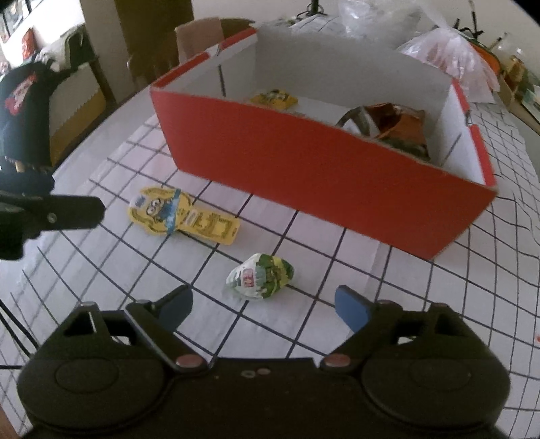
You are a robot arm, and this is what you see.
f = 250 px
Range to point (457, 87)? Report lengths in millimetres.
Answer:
Roughly 192 mm.
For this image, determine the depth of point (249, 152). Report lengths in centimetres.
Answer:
Looks like 18.8 cm.
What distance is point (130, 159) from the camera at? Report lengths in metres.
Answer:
It's about 0.281 m away.
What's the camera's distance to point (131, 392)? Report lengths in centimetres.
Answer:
Maybe 4.1 cm.
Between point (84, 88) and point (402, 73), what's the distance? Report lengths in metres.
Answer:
Somewhere around 1.887 m.
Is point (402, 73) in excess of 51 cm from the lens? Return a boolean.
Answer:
False
